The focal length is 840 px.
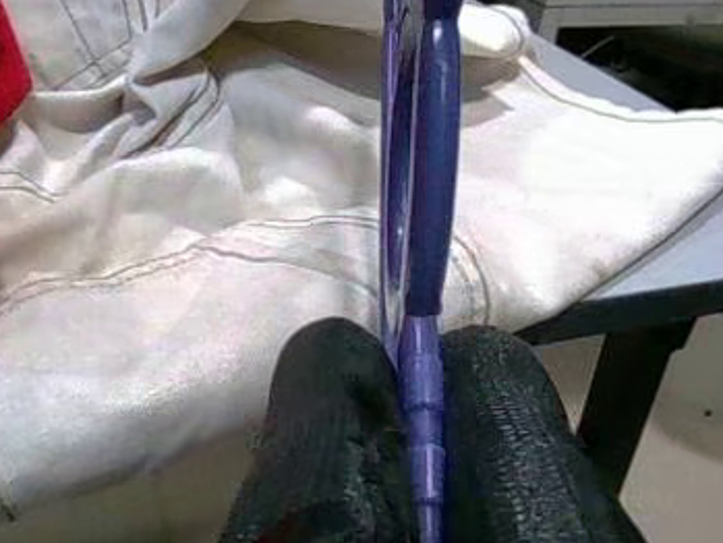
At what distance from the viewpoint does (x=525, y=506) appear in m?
0.063

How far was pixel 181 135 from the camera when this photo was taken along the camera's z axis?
32.3 centimetres

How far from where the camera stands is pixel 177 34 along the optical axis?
312 millimetres

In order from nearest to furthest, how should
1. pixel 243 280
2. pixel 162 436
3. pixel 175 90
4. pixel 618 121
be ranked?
pixel 162 436, pixel 243 280, pixel 175 90, pixel 618 121

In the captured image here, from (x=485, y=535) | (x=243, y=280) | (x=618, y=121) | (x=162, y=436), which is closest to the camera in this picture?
(x=485, y=535)

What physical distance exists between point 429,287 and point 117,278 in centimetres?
19.8

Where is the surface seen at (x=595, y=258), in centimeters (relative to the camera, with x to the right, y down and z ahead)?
(7.9, -0.5, 28.7)

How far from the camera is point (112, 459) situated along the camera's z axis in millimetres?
185

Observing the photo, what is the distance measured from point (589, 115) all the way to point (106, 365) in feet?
0.981

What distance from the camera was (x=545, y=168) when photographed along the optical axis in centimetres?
35.2

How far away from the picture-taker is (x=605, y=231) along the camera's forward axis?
30.1cm

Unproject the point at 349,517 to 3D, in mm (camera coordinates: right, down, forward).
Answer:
(-1, 18, 61)

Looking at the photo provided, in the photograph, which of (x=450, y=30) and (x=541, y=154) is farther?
(x=541, y=154)

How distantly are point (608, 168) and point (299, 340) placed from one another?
0.289 m

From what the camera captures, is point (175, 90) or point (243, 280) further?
point (175, 90)

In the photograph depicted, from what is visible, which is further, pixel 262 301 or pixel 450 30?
pixel 262 301

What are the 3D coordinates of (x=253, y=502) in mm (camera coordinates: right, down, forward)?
(-9, 19, 68)

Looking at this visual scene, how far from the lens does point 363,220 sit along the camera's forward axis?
26.6cm

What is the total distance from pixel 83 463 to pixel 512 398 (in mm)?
134

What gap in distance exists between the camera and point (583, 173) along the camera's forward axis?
0.348 m

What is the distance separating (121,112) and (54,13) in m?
0.044

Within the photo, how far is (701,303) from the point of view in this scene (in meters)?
0.306

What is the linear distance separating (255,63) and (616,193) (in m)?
0.157
